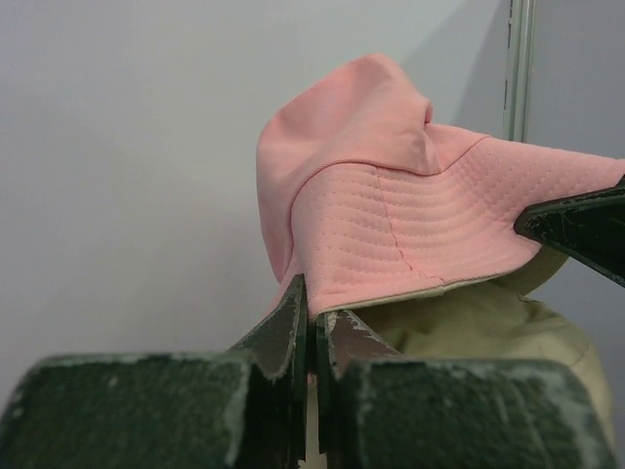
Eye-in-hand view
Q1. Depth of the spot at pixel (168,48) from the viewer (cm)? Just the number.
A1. 34.2

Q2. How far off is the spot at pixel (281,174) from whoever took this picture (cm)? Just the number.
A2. 16.6

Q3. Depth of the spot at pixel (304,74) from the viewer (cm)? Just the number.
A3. 43.0

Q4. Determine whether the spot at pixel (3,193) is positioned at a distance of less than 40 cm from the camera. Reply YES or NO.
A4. YES

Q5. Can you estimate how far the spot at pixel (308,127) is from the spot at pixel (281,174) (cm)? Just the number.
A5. 2.5

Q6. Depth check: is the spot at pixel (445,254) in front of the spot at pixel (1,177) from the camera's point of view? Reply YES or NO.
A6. YES

